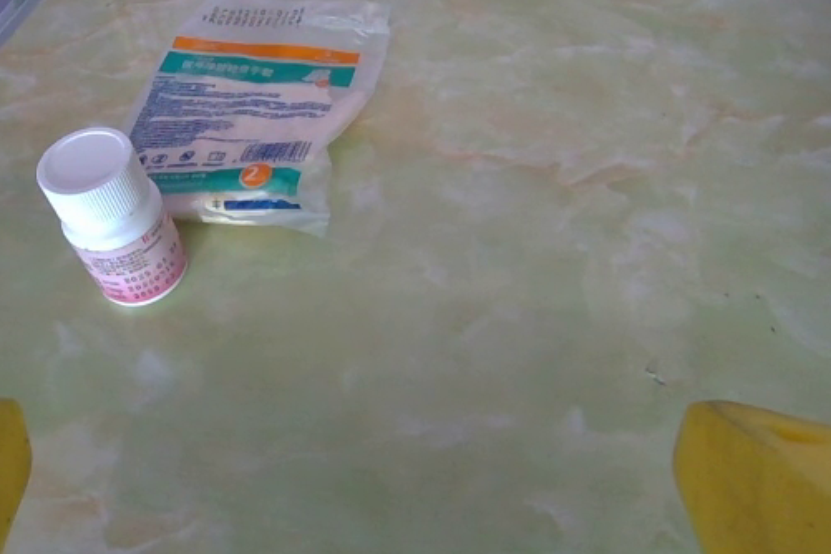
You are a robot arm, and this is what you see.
Put a dot at the midpoint of the plastic packet seen at <262, 80> and the small white-capped bottle seen at <93, 179>: is the small white-capped bottle seen at <93, 179> to the dot's left or right? left
To move the small white-capped bottle seen at <93, 179> toward the middle of the image, do I slide it right or left? right
If the camera faces along -z, as in OpenGL, which would have the larger z coordinate, the small white-capped bottle seen at <93, 179> or the plastic packet seen at <262, 80>? the small white-capped bottle
For someone standing behind the camera and looking the same way, is the plastic packet seen at <262, 80> to their right or left? left
If the image is revealed gradually from the bottom up, which of the plastic packet seen at <262, 80> or the small white-capped bottle seen at <93, 179> appears last? the plastic packet
Would the plastic packet seen at <262, 80> need a longer hook than the small white-capped bottle seen at <93, 179> to pull it in to the camera? yes
